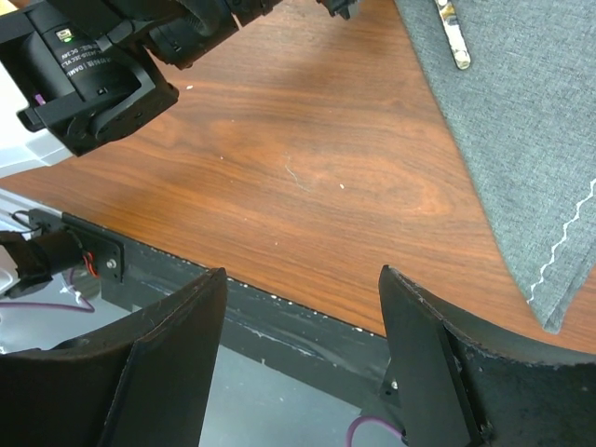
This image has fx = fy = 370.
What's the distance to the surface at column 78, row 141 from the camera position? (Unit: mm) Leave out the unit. 227
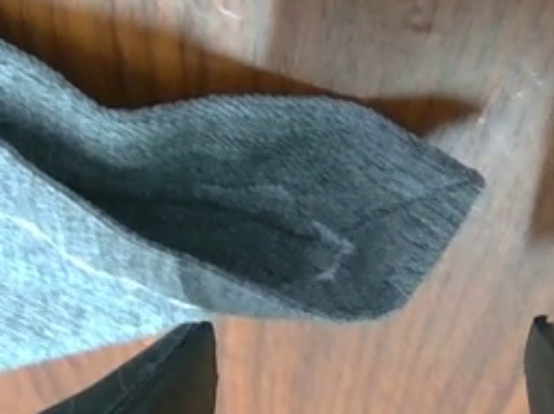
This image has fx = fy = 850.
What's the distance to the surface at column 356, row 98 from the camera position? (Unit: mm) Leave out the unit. 138
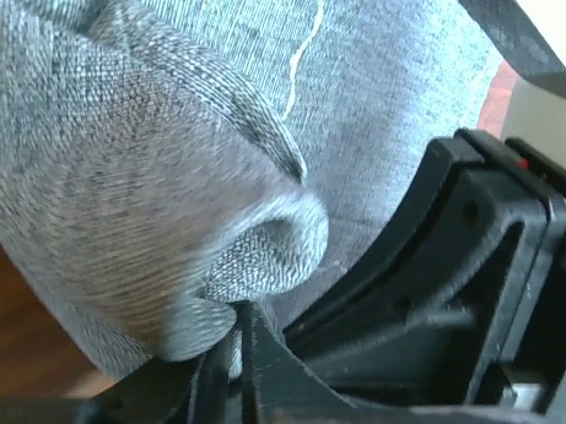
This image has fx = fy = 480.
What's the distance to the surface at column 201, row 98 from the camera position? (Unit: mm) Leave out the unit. 109
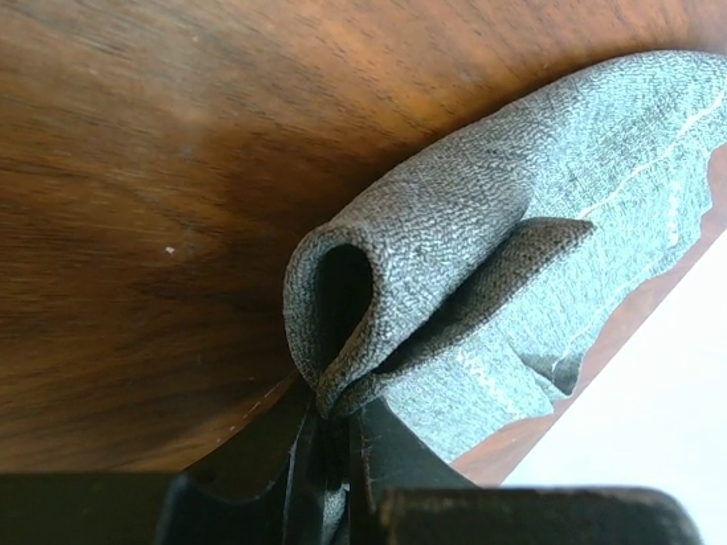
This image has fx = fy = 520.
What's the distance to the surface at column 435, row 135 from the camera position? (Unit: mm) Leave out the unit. 126
